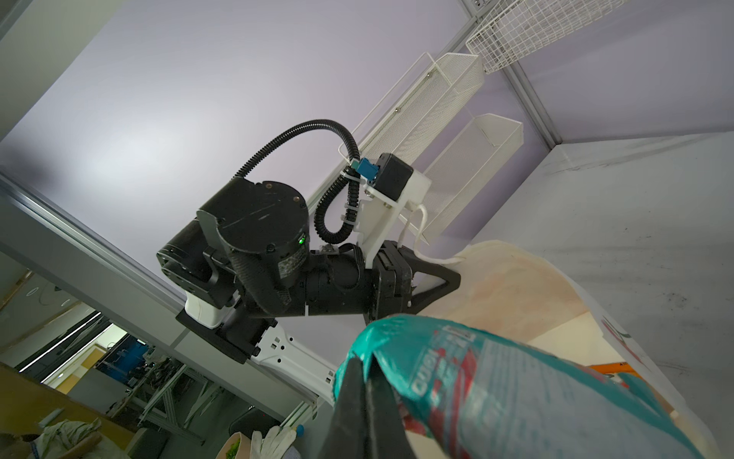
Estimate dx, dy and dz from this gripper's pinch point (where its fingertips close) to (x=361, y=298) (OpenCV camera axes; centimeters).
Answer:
(0.0, 1.3, 13.4)

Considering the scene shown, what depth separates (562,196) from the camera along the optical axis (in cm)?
60.3

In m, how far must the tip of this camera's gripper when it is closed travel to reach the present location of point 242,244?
0.099

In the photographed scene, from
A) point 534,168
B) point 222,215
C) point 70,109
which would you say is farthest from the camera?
point 534,168

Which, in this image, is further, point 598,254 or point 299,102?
point 299,102

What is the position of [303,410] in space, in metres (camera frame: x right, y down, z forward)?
(-0.176, 0.529, 0.773)

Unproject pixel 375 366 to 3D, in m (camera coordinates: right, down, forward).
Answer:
(0.004, 0.044, 0.084)

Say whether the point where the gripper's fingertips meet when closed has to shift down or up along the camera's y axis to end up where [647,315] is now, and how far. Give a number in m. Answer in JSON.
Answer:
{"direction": "down", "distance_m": 0.073}

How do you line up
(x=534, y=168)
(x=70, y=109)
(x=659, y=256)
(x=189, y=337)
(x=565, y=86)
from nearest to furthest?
(x=659, y=256), (x=70, y=109), (x=565, y=86), (x=534, y=168), (x=189, y=337)

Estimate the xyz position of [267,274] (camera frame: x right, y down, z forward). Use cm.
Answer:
(-6.1, 3.1, 16.5)

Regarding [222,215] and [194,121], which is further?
[194,121]

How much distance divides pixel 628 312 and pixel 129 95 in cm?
98.9

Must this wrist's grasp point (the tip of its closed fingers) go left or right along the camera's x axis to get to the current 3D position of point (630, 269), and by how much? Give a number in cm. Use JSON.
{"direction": "right", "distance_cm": 42.9}

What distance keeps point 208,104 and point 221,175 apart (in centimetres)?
15.1

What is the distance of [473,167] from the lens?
2.306ft

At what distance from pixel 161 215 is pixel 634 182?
1.014 metres

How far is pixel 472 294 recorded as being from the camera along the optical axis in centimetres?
28.0

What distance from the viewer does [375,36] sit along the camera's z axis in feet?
2.033

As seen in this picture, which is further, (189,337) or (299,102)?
(189,337)

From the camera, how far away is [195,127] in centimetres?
59.0

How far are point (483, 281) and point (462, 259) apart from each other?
43 millimetres

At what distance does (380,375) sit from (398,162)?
160mm

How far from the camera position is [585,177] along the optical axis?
59.0 centimetres

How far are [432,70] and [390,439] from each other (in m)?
0.726

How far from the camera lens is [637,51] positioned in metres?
0.481

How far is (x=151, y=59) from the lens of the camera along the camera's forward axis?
0.550 metres

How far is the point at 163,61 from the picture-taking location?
1.819 ft
